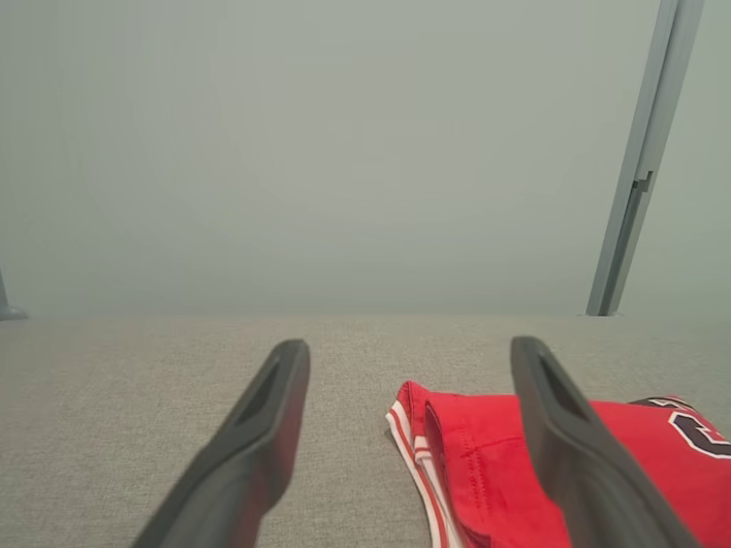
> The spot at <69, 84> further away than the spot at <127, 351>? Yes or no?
yes
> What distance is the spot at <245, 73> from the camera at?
69.6 cm
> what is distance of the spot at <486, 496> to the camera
26.1 cm
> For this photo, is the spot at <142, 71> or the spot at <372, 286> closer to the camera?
the spot at <142, 71>
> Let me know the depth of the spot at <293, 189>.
76.1 cm
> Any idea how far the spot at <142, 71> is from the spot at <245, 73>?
12.7 cm
